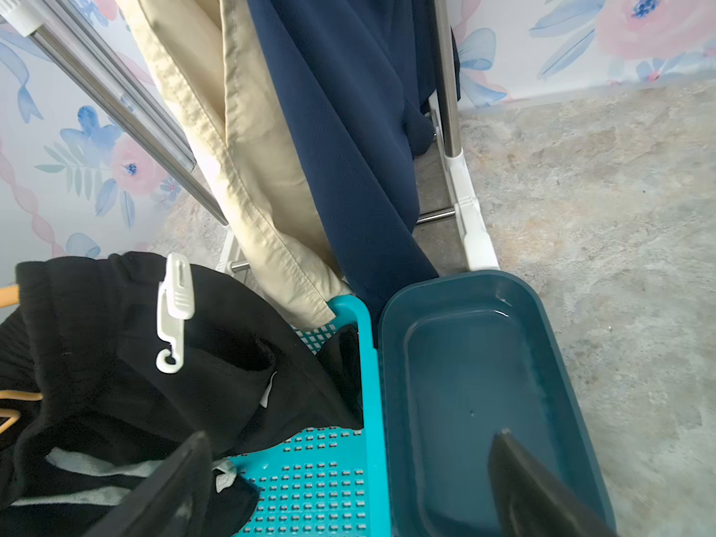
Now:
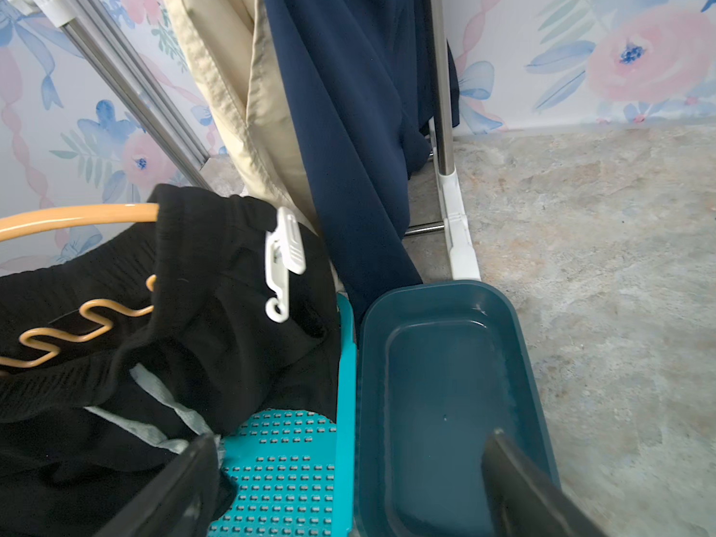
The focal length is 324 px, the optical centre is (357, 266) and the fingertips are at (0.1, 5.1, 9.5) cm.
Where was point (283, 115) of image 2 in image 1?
[266, 129]
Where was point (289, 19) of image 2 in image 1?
[278, 19]
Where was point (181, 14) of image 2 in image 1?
[145, 29]
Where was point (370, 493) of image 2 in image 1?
[402, 496]
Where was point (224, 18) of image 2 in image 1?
[194, 27]
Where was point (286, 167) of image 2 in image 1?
[274, 180]
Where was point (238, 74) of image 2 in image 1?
[214, 89]
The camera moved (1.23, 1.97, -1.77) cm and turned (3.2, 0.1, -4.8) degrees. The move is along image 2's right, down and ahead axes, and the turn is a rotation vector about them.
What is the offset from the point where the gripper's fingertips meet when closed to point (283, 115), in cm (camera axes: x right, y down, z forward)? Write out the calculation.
Match in image 1: (266, 129)
Lens distortion: small, but non-square pixels can throw off triangulation
Depth ≈ 23.5 cm
Right of the camera ≈ -5.4 cm
Down from the camera ≈ -10.3 cm
From the fingertips = (right, down, depth) - fingertips = (-5.4, -10.3, 23.5) - (0.1, 5.1, 9.5) = (-5.5, -15.4, 14.0) cm
Would the fingertips close on that exact spot? no
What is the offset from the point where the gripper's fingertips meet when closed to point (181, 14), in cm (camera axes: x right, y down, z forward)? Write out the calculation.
Match in image 1: (145, 29)
Lens distortion: small, but non-square pixels can throw off triangulation
Depth ≈ 18.0 cm
Right of the camera ≈ -9.7 cm
Down from the camera ≈ -13.1 cm
From the fingertips = (right, down, depth) - fingertips = (-9.7, -13.1, 18.0) - (0.1, 5.1, 9.5) = (-9.8, -18.2, 8.5) cm
Would the fingertips close on that exact spot? no
